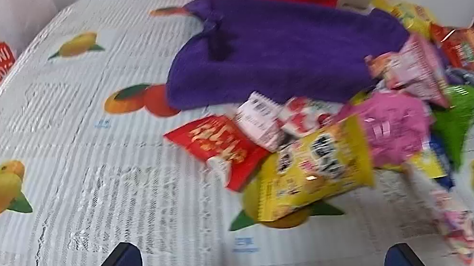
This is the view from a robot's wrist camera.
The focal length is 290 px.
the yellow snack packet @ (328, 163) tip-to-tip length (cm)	8.5
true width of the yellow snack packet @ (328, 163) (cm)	4.5
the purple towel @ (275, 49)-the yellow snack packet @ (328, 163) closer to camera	yellow snack packet
